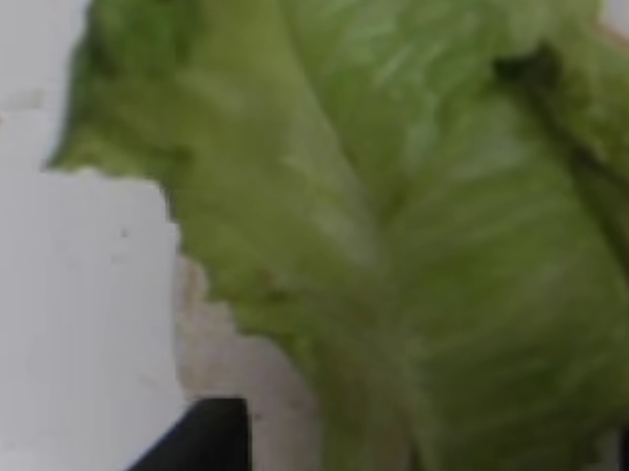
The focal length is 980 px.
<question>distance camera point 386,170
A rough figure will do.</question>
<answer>4 inches</answer>
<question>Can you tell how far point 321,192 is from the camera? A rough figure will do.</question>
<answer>4 inches</answer>
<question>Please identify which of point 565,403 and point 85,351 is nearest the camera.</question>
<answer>point 565,403</answer>
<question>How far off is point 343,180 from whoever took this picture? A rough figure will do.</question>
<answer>4 inches</answer>
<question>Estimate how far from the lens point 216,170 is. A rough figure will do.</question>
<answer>4 inches</answer>
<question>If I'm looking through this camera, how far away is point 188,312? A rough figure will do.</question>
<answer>6 inches</answer>
